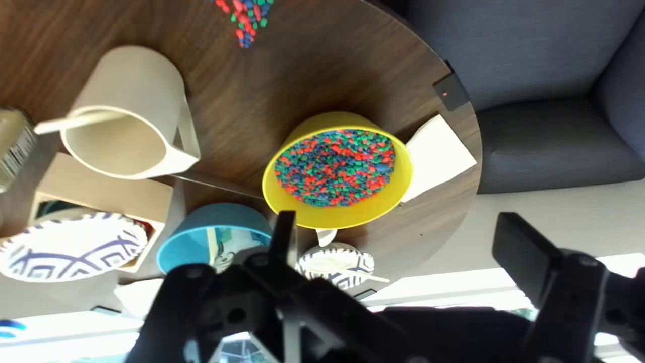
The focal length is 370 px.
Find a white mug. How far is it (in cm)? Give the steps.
Pixel: (124, 146)
Opposite edges: (108, 51), (139, 178)
Size in the image = √((139 - 108)² + (178 - 51)²) = 131 px
Actual size ≈ 11.9 cm
Depth = focal length × actual size / size in the image = 370 × 11.9 / 131 = 33.6 cm
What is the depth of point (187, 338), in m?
0.08
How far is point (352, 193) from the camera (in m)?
0.48
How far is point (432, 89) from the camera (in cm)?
41.9
